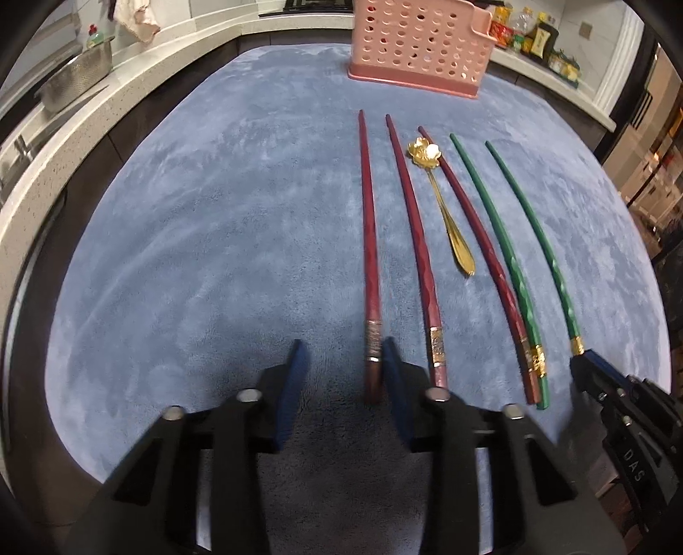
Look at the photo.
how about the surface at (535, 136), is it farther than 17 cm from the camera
yes
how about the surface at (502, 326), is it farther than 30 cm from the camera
no
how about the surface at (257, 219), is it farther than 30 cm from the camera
no
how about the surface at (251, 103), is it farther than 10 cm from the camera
yes
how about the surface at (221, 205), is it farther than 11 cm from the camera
yes
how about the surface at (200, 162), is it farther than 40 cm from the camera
no
